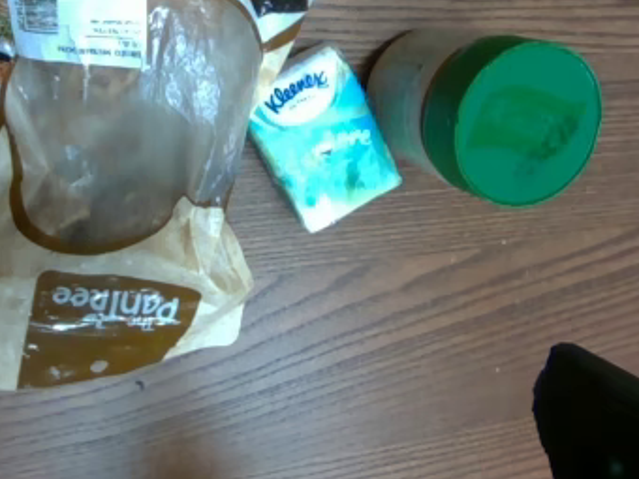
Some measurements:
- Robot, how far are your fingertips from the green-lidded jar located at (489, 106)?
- 6.8 in
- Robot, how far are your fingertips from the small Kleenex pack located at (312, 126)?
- 7.4 in
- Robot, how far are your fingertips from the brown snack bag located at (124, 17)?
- 6.2 in
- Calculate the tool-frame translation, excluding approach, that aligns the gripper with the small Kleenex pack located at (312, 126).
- right by 1.2 in, then down by 1.5 in
